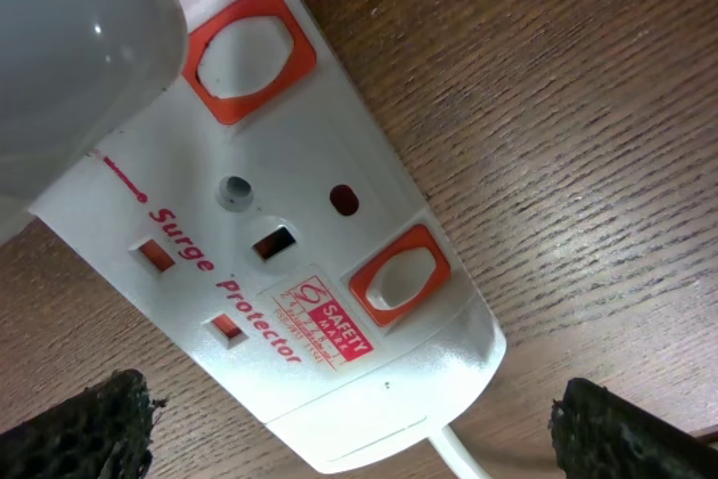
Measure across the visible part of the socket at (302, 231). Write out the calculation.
Real size ~ 6.6 cm
Endpoints: (189, 354), (387, 140)
Apparent size = sqrt((387 - 189)**2 + (354 - 140)**2) = 292 px
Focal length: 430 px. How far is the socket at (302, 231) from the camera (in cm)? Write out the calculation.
Distance = focal length * real size / apparent size = 430 * 6.6 / 292 = 9.7 cm
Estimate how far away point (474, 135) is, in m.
0.107
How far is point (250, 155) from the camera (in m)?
0.080
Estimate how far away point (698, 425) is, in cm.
16.4
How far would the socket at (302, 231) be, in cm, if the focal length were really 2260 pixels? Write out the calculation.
Distance = focal length * real size / apparent size = 2260 * 6.6 / 292 = 51.1 cm
